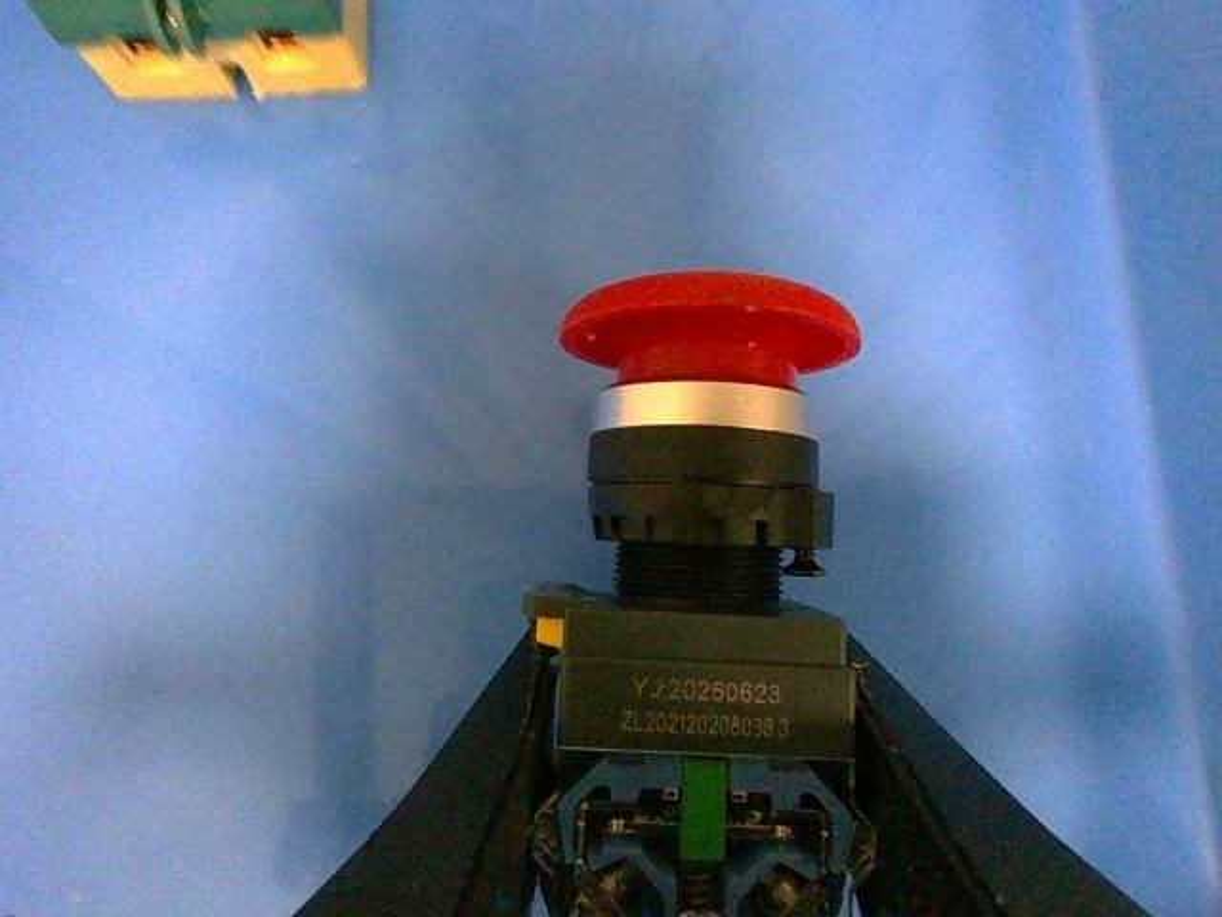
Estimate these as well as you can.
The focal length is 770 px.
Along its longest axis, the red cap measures 0.035 m.
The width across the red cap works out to 0.012 m.
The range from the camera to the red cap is 0.085 m.
